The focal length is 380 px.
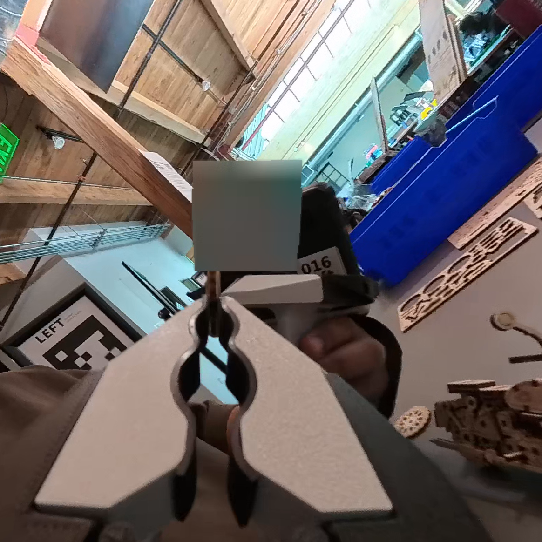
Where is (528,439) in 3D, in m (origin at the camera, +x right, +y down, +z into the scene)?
(0.120, 0.083, 0.187)

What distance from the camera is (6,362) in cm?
69.5

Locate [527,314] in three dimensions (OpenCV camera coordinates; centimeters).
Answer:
(19.9, 4.2, 33.2)

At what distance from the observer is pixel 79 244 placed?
4504 millimetres

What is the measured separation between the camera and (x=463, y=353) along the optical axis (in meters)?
0.352

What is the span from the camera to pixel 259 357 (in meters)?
0.098

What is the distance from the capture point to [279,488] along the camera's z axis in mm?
62

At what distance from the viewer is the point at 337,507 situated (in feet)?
0.198

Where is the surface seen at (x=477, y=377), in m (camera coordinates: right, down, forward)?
(0.156, 0.088, 0.306)

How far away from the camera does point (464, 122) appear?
766 mm

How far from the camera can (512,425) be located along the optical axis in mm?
198

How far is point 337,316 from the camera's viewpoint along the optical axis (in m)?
0.249
